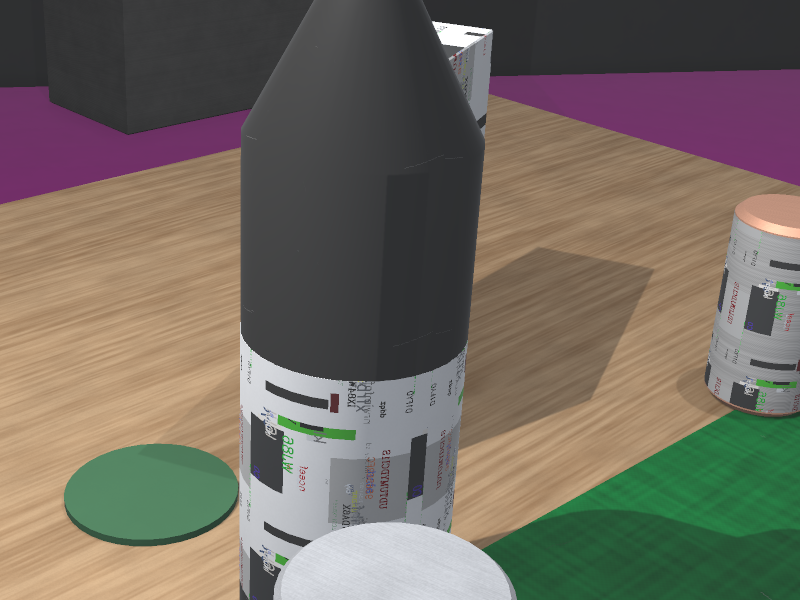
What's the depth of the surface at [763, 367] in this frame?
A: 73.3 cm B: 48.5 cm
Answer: A: 73.3 cm
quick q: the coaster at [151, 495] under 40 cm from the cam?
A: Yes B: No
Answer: B: No
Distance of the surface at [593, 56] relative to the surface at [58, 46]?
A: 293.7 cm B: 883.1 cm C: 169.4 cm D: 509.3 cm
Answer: C: 169.4 cm
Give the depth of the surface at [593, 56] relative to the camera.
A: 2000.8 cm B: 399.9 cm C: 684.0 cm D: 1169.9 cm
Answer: B: 399.9 cm
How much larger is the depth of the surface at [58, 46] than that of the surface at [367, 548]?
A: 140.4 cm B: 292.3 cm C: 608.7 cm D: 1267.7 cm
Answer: B: 292.3 cm
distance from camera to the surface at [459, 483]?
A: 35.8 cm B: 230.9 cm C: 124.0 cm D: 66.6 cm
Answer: D: 66.6 cm
